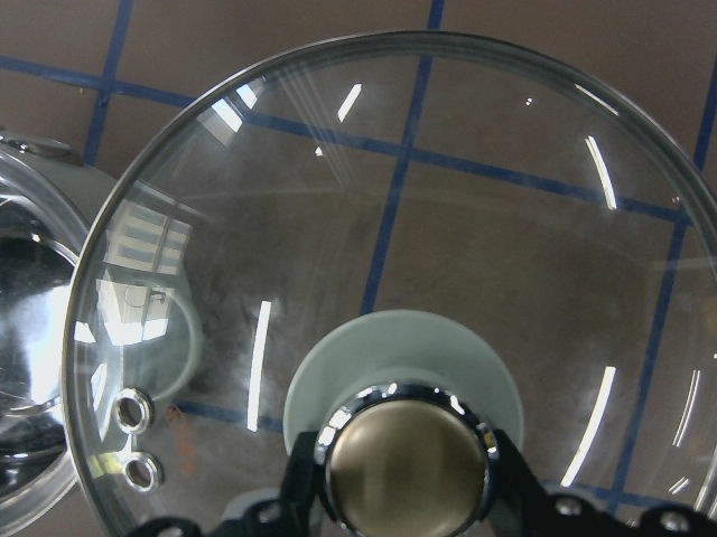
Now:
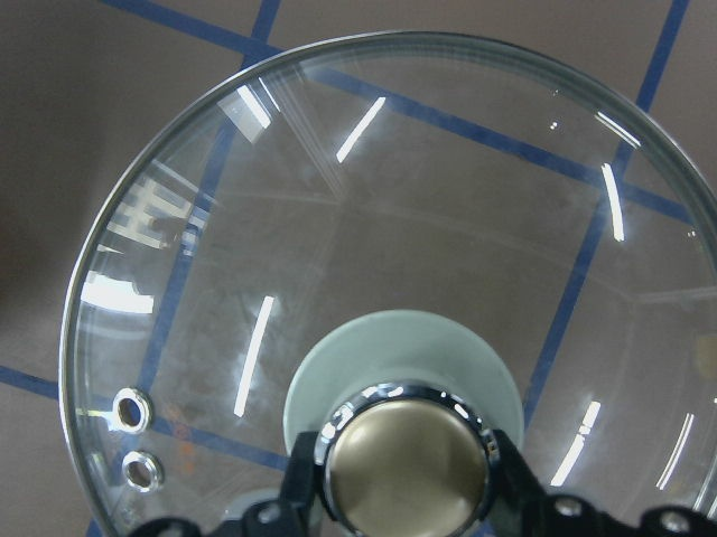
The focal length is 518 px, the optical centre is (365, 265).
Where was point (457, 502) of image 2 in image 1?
moved
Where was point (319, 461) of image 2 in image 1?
moved
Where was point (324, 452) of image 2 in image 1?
moved
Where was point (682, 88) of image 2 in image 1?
out of view
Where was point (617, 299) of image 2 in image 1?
out of view
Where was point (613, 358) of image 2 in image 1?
out of view
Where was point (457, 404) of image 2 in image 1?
moved
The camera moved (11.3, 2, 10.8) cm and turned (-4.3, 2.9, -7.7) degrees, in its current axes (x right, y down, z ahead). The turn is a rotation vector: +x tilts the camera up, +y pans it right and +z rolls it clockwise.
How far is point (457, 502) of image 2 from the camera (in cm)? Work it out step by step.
In image 1: it moved, so can't triangulate
Depth ≈ 12.7 cm
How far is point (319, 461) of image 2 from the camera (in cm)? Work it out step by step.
In image 1: it moved, so can't triangulate
Depth ≈ 13.8 cm
